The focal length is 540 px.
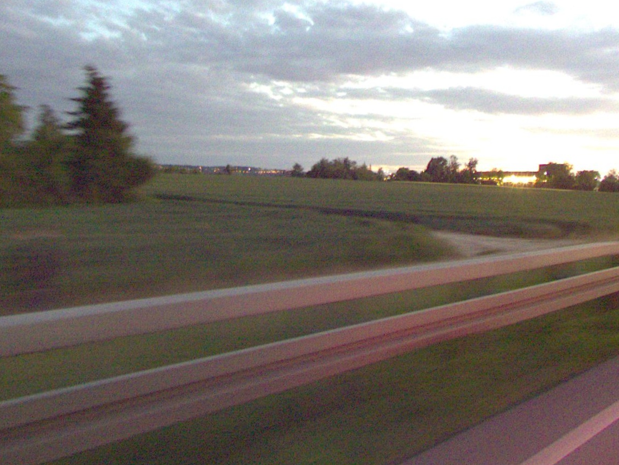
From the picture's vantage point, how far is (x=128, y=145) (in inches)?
1451

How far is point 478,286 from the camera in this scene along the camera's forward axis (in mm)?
8700

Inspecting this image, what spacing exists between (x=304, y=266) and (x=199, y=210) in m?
15.2

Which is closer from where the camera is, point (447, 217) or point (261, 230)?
point (261, 230)

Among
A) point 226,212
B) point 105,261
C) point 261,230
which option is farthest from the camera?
point 226,212

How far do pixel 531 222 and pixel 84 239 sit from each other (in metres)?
23.3

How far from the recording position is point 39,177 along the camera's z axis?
108 ft

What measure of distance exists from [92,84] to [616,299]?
119ft

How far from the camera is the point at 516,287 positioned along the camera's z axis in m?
9.07

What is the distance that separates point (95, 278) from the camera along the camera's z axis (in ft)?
37.6

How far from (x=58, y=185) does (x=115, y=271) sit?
81.2ft

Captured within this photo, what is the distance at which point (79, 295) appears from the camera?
35.9ft

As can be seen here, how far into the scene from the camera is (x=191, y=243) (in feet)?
48.4

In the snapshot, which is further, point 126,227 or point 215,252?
point 126,227

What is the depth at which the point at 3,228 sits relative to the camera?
17736 mm

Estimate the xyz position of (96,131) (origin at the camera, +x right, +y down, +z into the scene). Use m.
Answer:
(-14.53, -6.62, 35.96)

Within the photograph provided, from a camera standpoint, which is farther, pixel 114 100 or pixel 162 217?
pixel 114 100

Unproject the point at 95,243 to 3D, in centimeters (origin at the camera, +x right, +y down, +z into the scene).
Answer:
(-560, 28, 1397)

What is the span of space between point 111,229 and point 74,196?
19.2 meters

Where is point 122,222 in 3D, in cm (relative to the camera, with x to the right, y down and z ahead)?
(-748, -40, 2140)

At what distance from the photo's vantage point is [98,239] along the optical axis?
1534 centimetres

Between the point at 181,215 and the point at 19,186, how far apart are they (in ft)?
43.6

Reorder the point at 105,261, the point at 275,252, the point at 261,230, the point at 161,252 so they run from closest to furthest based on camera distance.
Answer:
the point at 105,261 → the point at 161,252 → the point at 275,252 → the point at 261,230
